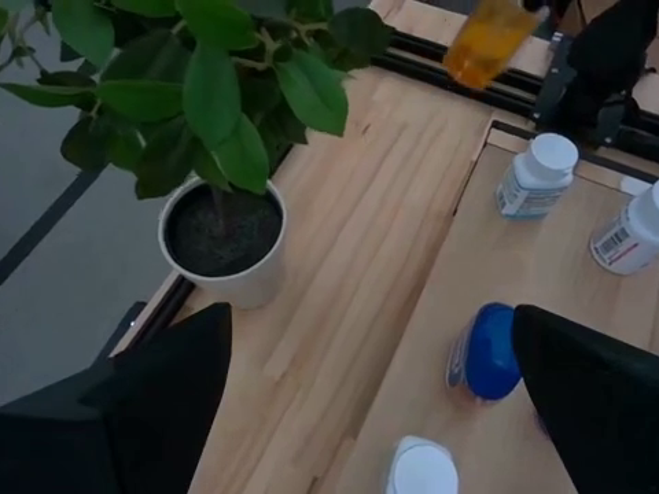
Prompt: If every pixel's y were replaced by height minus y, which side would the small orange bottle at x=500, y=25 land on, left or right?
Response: right

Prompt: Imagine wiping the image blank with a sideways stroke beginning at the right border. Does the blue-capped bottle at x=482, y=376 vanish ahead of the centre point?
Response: yes

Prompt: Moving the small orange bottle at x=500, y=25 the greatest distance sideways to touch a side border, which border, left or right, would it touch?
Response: left

